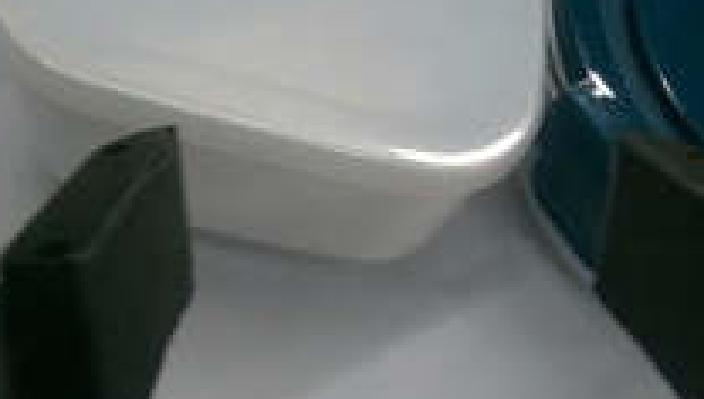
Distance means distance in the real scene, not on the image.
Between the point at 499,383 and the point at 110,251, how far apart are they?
14.6 cm

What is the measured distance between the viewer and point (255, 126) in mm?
147

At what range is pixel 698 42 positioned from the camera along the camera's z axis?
0.19 metres

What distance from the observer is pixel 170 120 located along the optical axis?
14.6cm

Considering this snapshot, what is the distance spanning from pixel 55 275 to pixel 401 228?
11.2cm

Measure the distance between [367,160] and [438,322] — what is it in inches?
2.83

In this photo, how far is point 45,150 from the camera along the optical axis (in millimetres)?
164

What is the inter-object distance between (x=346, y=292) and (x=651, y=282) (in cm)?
11.4

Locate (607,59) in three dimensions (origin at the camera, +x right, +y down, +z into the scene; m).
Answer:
(0.061, -0.034, 0.175)

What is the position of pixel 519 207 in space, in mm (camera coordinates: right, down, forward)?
(53, 3, 232)

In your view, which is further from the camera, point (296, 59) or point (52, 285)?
point (296, 59)

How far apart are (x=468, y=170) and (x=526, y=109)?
0.02m

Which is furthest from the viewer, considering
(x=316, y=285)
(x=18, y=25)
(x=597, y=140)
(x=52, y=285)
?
(x=316, y=285)

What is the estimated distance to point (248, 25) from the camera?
0.16 meters

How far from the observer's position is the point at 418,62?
6.49 inches

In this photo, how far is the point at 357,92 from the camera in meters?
0.16

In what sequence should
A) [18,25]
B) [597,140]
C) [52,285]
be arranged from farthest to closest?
1. [597,140]
2. [18,25]
3. [52,285]

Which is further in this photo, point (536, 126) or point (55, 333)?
point (536, 126)

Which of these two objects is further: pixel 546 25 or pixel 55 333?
pixel 546 25

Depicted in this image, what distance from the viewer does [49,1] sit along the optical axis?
0.15m

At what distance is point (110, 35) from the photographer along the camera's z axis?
148mm

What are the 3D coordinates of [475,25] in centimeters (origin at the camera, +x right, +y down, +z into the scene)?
(2.9, -4.1, 17.5)

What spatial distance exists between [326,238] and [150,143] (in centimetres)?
8.9
